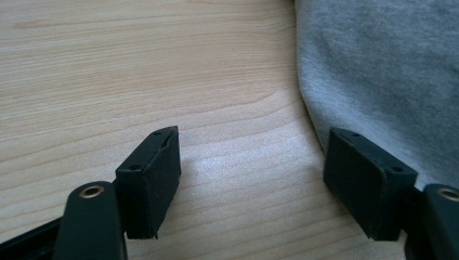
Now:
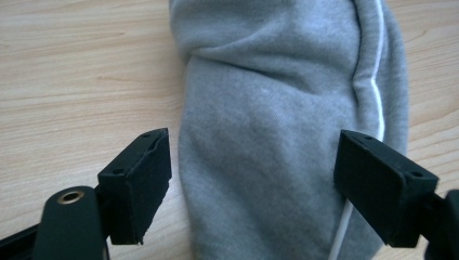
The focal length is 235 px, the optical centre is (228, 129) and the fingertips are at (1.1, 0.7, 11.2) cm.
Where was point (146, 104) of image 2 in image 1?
[245, 26]
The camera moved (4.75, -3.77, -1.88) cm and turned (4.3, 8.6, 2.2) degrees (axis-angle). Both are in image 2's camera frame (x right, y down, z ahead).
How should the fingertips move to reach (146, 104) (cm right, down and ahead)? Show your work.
Same point in image 1: (245, 26)
Lens distortion: small
Without the rotation = (245, 26) rotated by (-4.3, -8.6, -2.2) degrees = (206, 46)
Disparity in x = 206 - 146 = 60 px
Pixels from centre = 206 - 228 = -22 px
Depth = (focal length * move right - pixels from centre * move ahead) / disparity = (235 * 4.75 - (-22) * (-1.88)) / 60 = (1116.25 - 41.36) / 60 = 1074.89 / 60 = 17.9 cm
Right of the camera = (x - centre x) * depth / focal length = (146 - 228) * 17.9 / 235 = -6.2 cm
Down from the camera = (y - centre y) * depth / focal length = (104 - 129) * 17.9 / 235 = -1.9 cm
From the fingertips = (right, down, depth) - fingertips = (-6.2, -1.9, 17.9) - (1.1, 0.7, 11.2) = (-7.3, -2.6, 6.7) cm
If I closed now, would that point be between the fingertips? no
